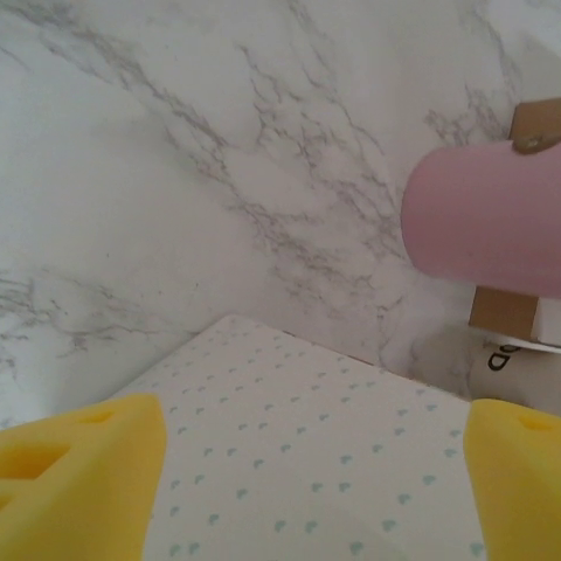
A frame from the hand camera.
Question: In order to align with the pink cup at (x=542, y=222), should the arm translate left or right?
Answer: right

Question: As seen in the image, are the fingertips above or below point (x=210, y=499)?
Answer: above

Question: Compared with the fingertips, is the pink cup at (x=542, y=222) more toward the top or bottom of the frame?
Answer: top

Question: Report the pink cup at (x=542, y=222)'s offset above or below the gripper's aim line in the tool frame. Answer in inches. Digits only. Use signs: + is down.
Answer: 1.0

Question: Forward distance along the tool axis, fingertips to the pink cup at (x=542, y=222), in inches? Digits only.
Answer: 6.8

